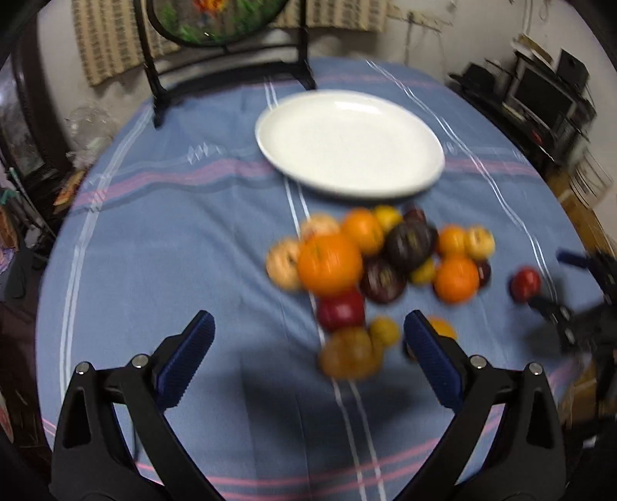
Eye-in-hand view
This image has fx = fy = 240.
[INFO] estimated depth of pixel column 245, row 276 (inches): 8
[INFO] pixel column 428, row 91 range from camera (inches): 17
[INFO] pixel column 469, row 119 to pixel column 195, row 253 depth separation (inches): 7
[INFO] pixel column 132, row 111 distance to camera (inches): 34
